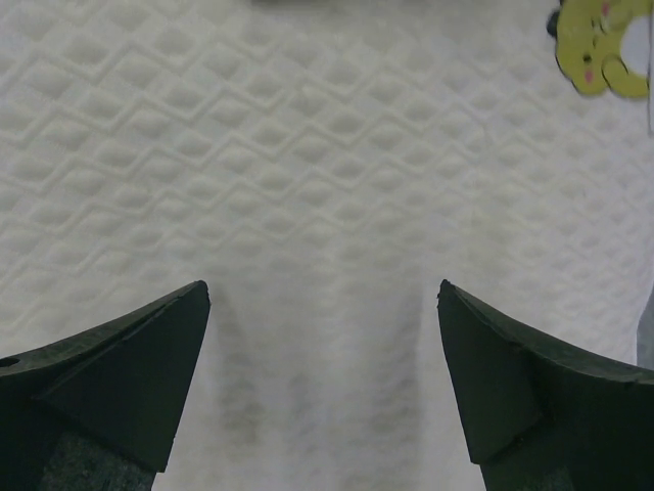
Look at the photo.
Euclidean distance the point at 108,237 to the point at 281,55 (meters) = 0.094
3D distance between the point at 562,333 and the point at 278,194 (meters) = 0.155
the point at 108,237 distance from viewpoint (meters) = 0.151
which nearer the point at 278,194 or the point at 562,333 = point at 278,194
